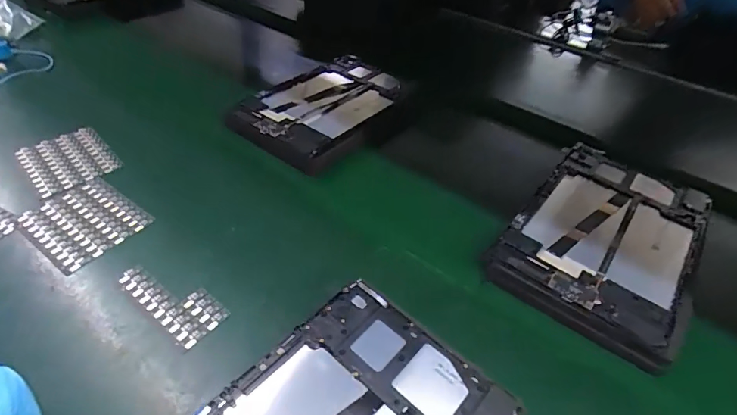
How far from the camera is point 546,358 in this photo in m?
0.331

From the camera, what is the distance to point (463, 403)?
0.896ft

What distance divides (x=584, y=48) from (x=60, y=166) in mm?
902

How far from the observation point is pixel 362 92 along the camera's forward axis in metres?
0.578

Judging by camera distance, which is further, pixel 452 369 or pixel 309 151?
pixel 309 151

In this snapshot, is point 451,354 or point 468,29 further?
point 468,29

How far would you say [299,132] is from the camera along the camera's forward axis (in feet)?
1.606

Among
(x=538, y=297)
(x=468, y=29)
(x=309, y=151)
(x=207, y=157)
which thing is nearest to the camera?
(x=538, y=297)

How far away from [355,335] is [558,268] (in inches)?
7.46

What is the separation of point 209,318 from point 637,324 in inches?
13.15

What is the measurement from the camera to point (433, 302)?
37.3 cm

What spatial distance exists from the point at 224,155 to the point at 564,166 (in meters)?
0.422

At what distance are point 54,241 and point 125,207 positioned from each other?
6.3cm

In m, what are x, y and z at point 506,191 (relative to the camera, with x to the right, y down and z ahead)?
(0.207, -0.023, 0.635)

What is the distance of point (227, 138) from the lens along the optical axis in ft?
1.780

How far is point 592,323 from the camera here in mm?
339

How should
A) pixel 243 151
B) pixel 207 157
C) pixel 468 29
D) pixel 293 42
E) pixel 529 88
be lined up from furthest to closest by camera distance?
pixel 468 29 → pixel 529 88 → pixel 293 42 → pixel 207 157 → pixel 243 151

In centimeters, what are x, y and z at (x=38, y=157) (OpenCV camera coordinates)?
(-35.6, -5.4, 45.8)

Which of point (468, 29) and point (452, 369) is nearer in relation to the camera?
point (452, 369)

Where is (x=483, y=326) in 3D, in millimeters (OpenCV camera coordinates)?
(95, 98, 351)

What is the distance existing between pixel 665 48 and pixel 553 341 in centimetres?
80.1

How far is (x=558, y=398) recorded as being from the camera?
31.4 cm

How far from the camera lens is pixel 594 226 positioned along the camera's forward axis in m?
0.417
